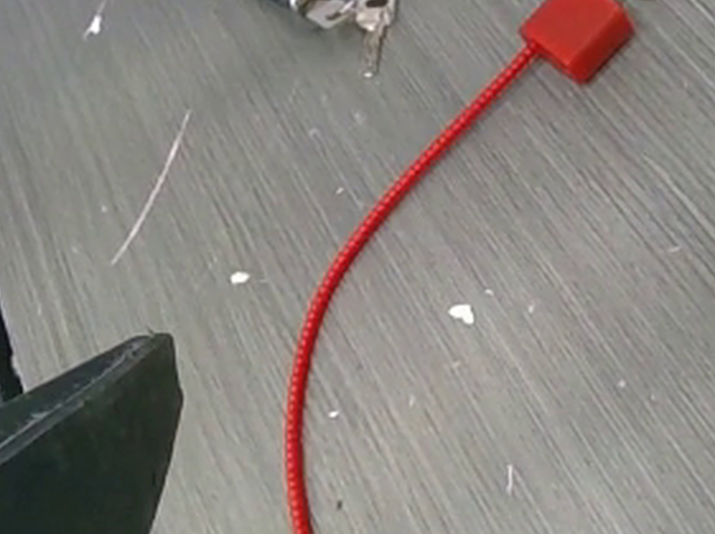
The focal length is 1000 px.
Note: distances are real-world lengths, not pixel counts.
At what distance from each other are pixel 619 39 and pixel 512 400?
14.3 centimetres

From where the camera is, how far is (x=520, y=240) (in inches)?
14.71

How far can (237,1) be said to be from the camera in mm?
494

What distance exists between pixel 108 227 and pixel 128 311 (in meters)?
0.047

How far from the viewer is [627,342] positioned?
1.115 feet

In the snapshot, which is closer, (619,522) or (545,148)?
(619,522)

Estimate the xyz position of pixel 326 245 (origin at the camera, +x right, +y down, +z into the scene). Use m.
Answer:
(-0.012, -0.009, 0.417)

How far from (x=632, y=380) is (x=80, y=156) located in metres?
0.302

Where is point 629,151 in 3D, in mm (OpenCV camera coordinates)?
(102, -43, 364)

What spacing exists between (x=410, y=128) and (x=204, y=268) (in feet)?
0.357

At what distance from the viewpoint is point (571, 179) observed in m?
0.372

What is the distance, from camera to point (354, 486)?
0.373 m

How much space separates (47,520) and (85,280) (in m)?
0.377

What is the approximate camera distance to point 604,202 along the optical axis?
1.188ft

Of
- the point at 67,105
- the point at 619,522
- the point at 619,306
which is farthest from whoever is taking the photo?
the point at 67,105

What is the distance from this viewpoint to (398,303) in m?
0.390

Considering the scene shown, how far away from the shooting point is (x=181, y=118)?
483mm

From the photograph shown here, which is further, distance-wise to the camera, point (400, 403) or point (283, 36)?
point (283, 36)

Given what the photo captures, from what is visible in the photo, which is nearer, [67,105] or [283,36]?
[283,36]

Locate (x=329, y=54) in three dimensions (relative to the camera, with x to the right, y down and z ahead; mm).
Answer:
(-12, -96, 453)

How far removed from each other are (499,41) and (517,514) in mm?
192

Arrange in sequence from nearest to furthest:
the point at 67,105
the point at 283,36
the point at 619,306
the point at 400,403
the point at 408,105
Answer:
the point at 619,306, the point at 400,403, the point at 408,105, the point at 283,36, the point at 67,105

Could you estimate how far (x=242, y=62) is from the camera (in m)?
0.477
